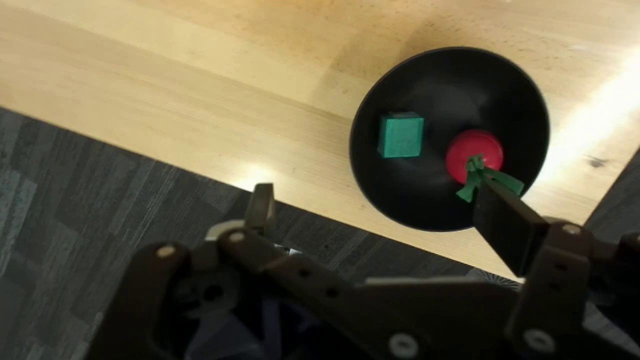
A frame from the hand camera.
What's the as-the-crow-flies distance from the black bowl at (450, 69) to the green block at (402, 137)? Answer in millimetres. A rough figure will do. Just the number.
77

Before the grasp: does the green block fit within a 20 millimeters grip aperture?
No

In this picture, how far from the camera is the black bowl? Answer in millimetres. A rough figure will do. Just the number.
348

